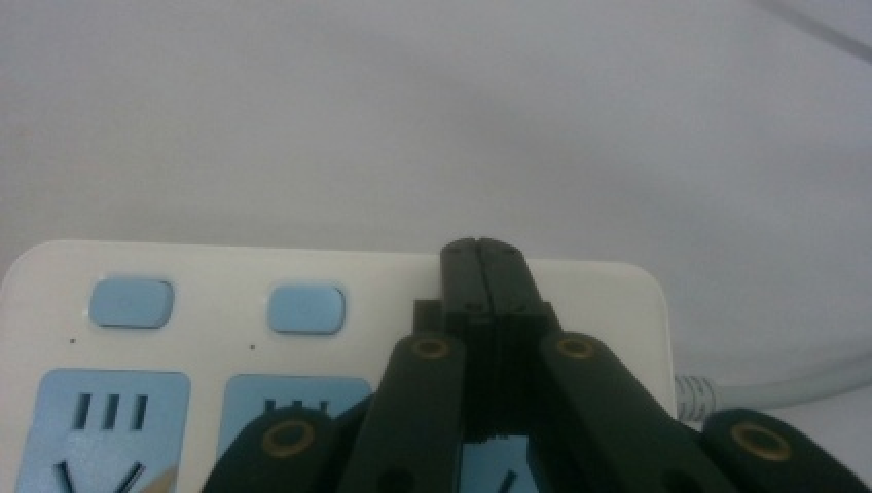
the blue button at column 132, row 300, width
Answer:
12 mm
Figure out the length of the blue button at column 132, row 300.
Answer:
19 mm
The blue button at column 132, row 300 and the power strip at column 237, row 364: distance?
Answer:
30 mm
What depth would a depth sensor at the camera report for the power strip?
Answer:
105 mm
